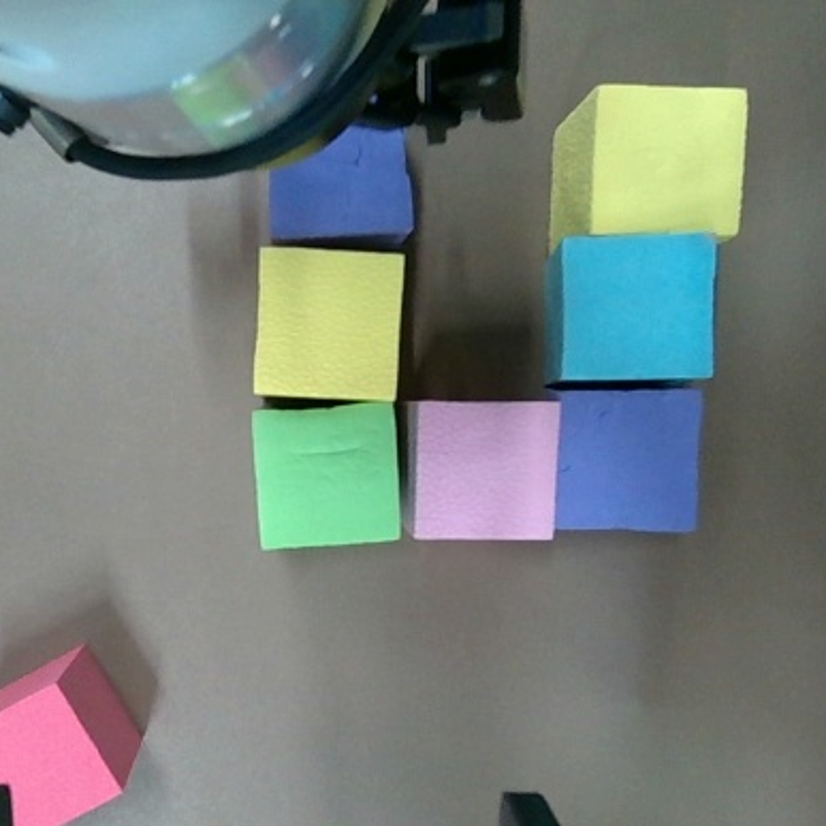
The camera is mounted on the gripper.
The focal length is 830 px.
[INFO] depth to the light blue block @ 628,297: 34.1 cm
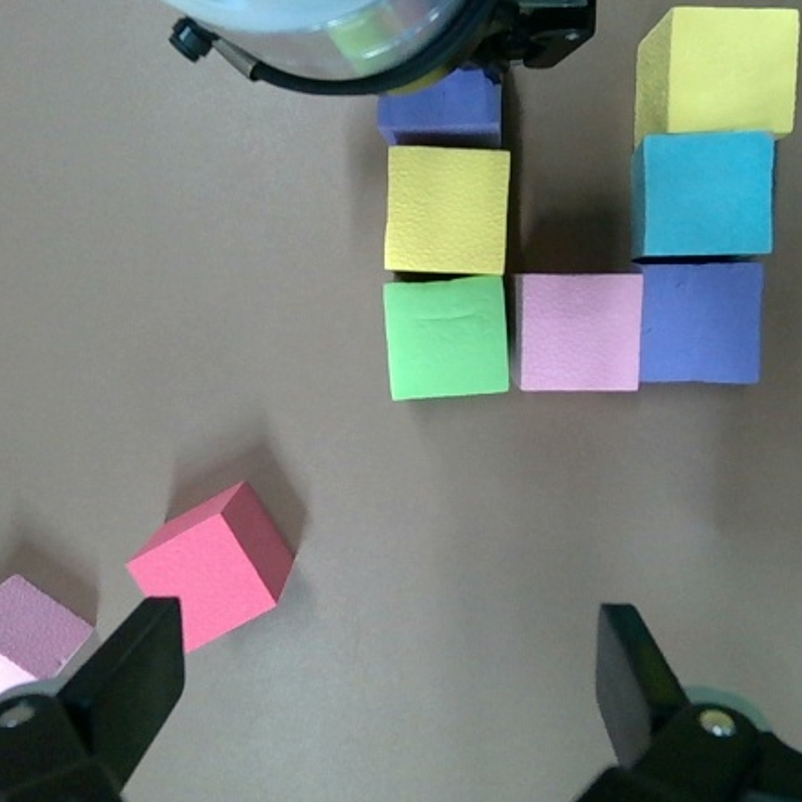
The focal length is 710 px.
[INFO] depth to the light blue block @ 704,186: 34.6 cm
